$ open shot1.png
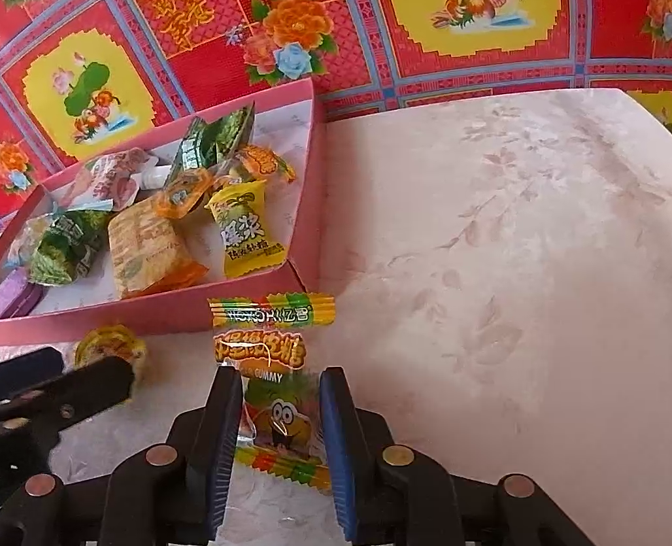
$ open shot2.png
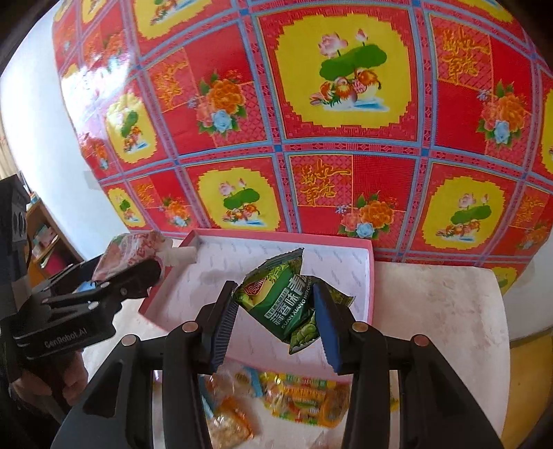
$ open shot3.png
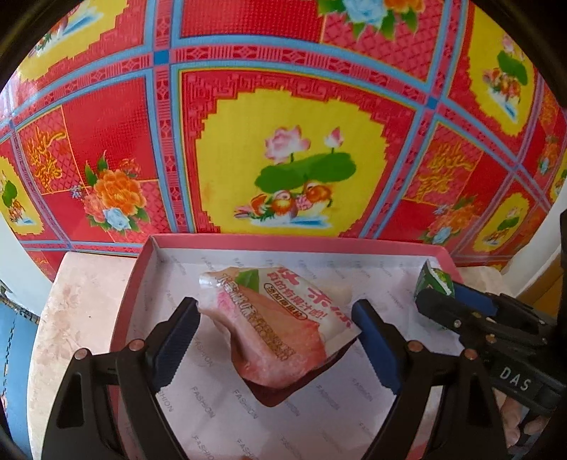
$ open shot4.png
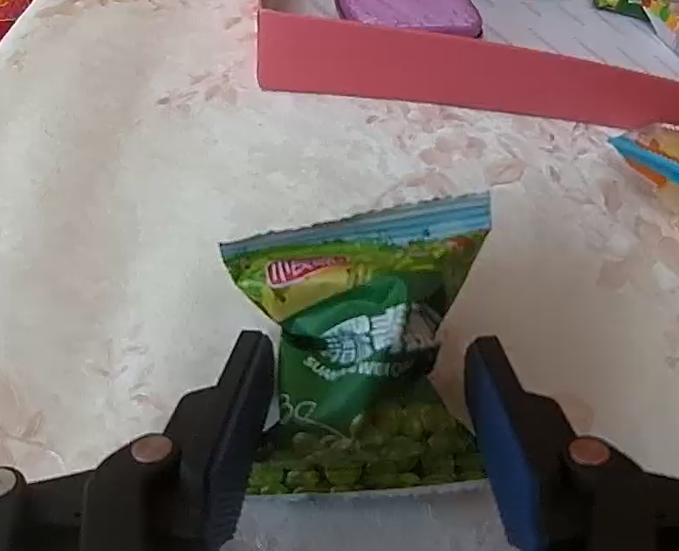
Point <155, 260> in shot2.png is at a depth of 0.138 m.
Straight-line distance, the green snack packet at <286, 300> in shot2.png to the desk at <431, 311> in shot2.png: 0.204 m.
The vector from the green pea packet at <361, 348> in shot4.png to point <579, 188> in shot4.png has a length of 0.121 m.
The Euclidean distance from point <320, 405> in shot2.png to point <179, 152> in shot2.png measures 0.323 m.
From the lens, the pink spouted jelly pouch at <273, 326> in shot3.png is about 0.088 m away.
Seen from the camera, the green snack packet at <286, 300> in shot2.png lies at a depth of 0.109 m.
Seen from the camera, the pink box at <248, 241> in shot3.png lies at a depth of 0.160 m.
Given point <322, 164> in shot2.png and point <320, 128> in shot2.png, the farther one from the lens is point <322, 164> in shot2.png.
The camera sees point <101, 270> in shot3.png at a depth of 0.152 m.
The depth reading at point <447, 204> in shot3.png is 0.143 m.
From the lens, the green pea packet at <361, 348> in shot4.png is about 0.097 m away.
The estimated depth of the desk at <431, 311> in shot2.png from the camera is 0.189 m.
